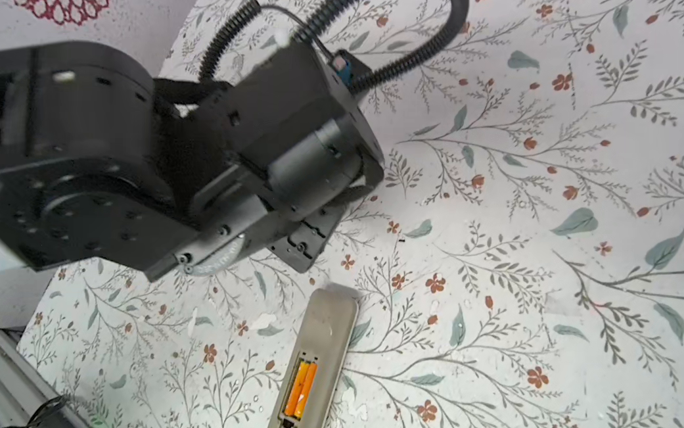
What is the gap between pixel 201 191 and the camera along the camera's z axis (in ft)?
0.68

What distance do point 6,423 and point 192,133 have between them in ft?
1.99

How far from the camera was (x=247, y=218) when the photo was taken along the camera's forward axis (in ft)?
0.73

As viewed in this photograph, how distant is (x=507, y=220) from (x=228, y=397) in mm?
311

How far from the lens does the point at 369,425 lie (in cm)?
36.1

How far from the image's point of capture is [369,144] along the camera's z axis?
21.8 cm

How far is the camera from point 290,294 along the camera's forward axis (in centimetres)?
45.0

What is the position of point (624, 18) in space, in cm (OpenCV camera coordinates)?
(24.9, -16.1, 36.9)

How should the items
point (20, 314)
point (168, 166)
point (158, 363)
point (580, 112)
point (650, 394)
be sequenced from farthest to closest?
point (20, 314) > point (158, 363) > point (580, 112) > point (650, 394) > point (168, 166)

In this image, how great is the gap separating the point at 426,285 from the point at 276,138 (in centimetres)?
21.9

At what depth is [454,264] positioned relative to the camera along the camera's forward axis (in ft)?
1.22

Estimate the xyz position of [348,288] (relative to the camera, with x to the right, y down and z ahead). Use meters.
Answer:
(0.008, 0.066, 0.417)

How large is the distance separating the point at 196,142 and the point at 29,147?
6.4cm

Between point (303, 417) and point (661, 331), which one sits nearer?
point (661, 331)

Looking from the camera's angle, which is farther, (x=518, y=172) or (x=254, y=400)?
(x=254, y=400)

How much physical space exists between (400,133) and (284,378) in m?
0.25

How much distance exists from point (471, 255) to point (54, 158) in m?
0.29

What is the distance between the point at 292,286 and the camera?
17.75 inches

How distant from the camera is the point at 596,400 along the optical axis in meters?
0.28

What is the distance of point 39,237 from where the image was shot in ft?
0.63

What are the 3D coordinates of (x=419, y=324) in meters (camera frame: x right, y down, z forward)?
(0.067, 0.088, 0.369)

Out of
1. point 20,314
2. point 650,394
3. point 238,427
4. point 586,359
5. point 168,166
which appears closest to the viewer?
point 168,166

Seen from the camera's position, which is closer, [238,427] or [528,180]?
[528,180]
